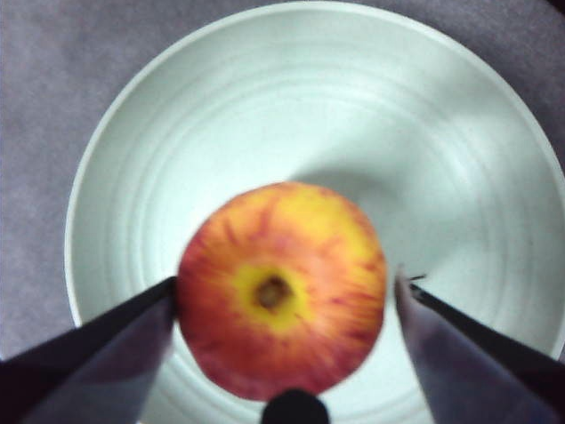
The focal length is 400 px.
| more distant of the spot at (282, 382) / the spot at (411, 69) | the spot at (411, 69) |
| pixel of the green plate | (264, 105) |
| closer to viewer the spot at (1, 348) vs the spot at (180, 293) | the spot at (180, 293) |
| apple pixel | (282, 292) |
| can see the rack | no |
